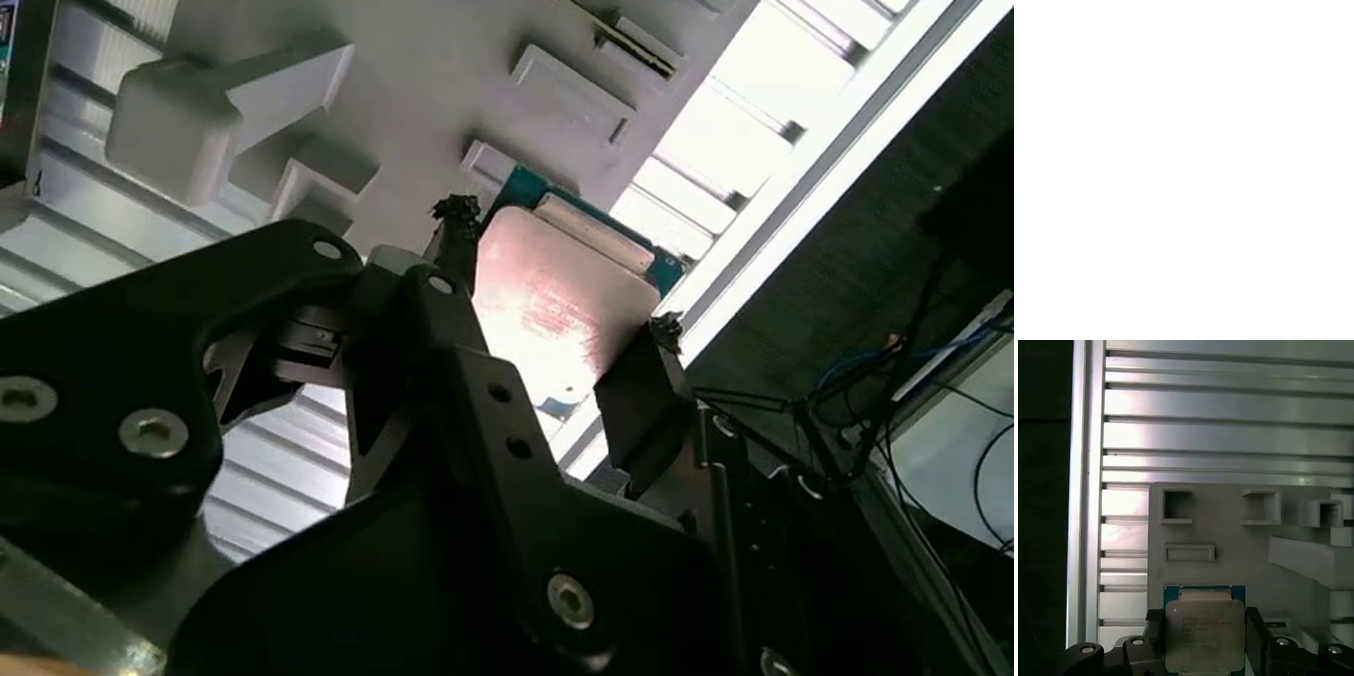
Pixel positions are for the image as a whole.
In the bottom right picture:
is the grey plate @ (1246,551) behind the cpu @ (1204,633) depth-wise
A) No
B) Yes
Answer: B) Yes
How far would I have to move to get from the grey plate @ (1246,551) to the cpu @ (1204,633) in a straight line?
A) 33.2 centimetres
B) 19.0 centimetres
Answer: B) 19.0 centimetres
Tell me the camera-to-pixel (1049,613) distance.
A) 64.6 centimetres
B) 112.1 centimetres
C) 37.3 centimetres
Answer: B) 112.1 centimetres
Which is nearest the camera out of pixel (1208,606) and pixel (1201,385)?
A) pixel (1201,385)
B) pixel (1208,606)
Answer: B) pixel (1208,606)
